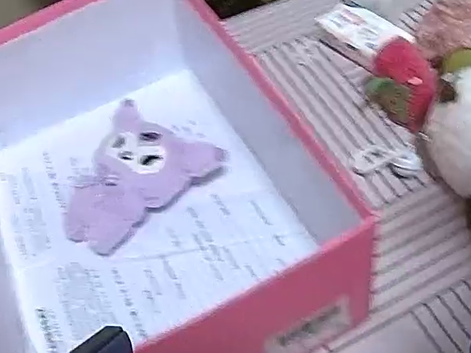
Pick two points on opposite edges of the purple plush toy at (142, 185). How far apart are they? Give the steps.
Actual span ≈ 9.7 cm
Edges: (105, 254), (172, 132)
Span in the image = √((172 − 105)² + (254 − 132)²) = 139 px
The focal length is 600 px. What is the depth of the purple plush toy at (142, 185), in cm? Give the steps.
Depth = focal length × actual span / span in the image = 600 × 9.7 / 139 = 41.9 cm
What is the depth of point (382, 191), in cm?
41.4
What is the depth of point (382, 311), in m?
0.358
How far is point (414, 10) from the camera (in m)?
0.539
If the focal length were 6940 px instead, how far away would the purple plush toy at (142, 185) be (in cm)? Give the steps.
Depth = focal length × actual span / span in the image = 6940 × 9.7 / 139 = 484.3 cm
